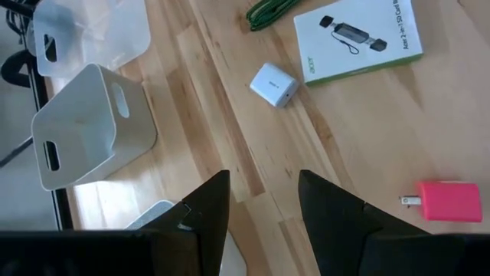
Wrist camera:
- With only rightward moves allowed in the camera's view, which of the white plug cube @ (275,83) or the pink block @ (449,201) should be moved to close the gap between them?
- the white plug cube
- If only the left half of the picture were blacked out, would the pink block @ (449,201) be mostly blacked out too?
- no
